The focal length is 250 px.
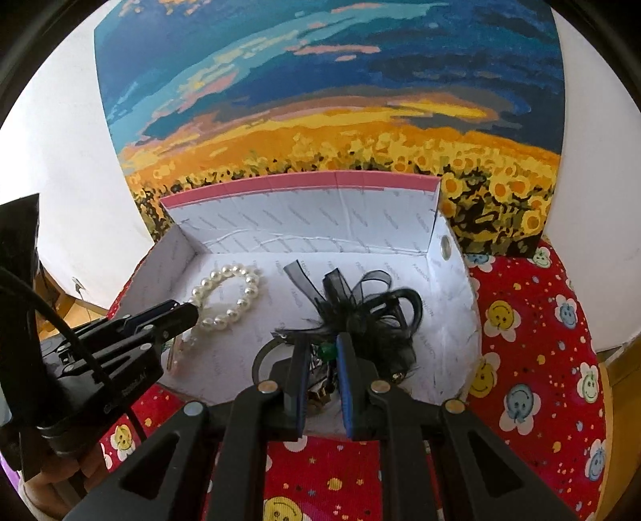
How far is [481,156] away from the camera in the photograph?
0.487 feet

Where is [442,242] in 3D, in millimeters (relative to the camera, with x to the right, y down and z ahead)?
(93, -27, 173)

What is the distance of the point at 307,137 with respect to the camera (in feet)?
0.573

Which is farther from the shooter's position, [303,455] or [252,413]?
[303,455]

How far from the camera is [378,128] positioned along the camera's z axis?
0.158m

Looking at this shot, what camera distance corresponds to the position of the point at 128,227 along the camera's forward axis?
0.377 meters

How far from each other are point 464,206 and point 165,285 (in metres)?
0.315

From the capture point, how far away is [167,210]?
227 mm

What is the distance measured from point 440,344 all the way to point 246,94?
0.808ft

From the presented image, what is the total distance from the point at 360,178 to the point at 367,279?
85 millimetres

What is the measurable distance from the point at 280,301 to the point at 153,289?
0.146 meters

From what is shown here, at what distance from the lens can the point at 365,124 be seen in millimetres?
159

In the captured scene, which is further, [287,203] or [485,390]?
[287,203]

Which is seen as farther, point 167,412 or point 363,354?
point 167,412

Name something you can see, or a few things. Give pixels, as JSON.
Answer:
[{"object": "red smiley-flower cloth", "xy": [532, 341]}, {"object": "green bead", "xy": [326, 350]}]

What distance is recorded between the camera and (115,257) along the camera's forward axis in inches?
18.55

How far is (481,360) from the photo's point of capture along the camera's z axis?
5.60 inches

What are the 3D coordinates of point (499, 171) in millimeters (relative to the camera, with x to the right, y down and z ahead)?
(148, -89, 151)
